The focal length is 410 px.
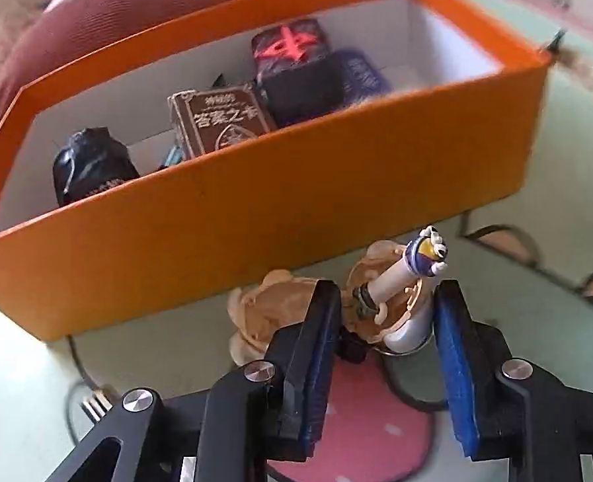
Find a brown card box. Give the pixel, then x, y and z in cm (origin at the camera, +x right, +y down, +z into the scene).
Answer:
[220, 124], at (-3.3, -4.7, 16.4)

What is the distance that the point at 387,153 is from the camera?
0.417ft

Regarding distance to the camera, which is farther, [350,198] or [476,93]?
[350,198]

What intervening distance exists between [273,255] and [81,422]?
4.44 inches

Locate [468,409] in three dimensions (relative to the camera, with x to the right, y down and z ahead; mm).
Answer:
(31, 33, 67)

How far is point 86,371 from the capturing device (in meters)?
0.157

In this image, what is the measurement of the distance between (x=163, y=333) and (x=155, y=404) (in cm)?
9.0

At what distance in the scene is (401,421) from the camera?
0.123 m

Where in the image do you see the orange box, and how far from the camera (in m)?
(253, 210), 0.134 m

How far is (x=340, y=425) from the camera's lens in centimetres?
12.7

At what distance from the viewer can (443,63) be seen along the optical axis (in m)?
0.188

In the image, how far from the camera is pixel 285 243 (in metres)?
0.150

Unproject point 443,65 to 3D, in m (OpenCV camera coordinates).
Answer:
(0.075, -0.092, 0.189)

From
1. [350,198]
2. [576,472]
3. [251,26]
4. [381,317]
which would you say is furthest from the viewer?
[251,26]

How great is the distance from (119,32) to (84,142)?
14.3cm

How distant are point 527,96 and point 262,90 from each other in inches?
4.47

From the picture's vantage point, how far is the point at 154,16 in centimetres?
26.6

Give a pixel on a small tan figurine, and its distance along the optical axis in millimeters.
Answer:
(405, 270), 102 millimeters

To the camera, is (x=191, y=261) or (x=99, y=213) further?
(x=191, y=261)

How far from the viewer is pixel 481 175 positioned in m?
0.147

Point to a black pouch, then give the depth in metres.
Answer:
(88, 164), 0.162 metres
